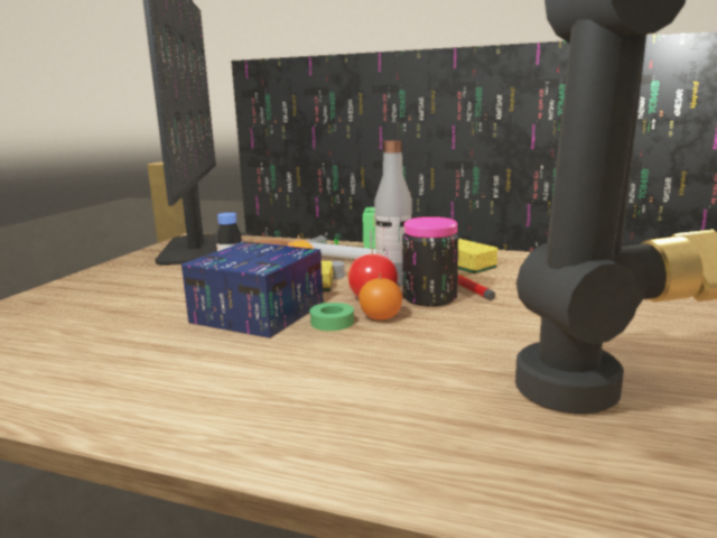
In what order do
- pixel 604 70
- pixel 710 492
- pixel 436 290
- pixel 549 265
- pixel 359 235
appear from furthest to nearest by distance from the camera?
pixel 359 235
pixel 436 290
pixel 549 265
pixel 604 70
pixel 710 492

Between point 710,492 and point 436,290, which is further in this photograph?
point 436,290

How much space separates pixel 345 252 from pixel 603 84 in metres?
0.655

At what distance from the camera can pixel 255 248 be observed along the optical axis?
846 mm

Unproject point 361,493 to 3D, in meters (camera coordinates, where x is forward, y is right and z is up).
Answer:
(0.442, 0.002, -0.175)

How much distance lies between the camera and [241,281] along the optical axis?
2.402ft

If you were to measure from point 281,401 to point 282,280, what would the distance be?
20.8 centimetres

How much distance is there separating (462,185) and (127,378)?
975 mm

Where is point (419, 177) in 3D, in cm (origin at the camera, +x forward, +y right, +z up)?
(142.8, 15.4, 23.0)

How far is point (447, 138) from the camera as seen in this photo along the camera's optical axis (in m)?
1.378

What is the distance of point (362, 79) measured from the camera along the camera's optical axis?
1.408 meters

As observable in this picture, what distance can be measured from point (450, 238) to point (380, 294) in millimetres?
138

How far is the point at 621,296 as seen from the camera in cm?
52.1

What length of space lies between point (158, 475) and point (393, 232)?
1.751 ft

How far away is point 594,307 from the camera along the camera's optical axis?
0.515 m

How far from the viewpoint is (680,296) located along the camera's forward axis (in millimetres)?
602

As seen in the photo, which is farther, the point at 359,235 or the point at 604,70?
the point at 359,235

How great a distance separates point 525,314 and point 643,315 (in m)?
0.158

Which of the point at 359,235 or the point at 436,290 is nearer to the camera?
the point at 436,290

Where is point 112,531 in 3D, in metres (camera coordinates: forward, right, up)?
(1.432, -0.622, -0.664)

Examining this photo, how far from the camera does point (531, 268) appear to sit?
565 mm

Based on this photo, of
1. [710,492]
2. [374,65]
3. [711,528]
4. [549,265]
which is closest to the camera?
[711,528]

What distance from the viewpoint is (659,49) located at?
1.183 metres
